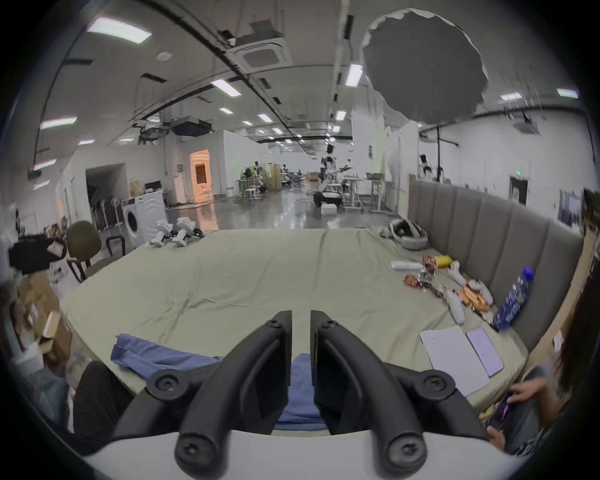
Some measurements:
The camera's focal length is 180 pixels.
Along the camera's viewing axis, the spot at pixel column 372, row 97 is 4.545 m out.
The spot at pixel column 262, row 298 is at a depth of 0.520 m.
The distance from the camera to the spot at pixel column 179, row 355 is 0.295 m.
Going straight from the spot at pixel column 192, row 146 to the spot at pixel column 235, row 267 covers 8.151 m.
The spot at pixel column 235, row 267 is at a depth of 0.705 m.
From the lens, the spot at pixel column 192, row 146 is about 6.118 m away.
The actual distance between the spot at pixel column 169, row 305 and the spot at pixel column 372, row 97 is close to 7.236 m.
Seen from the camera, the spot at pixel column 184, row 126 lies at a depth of 4.893 m.
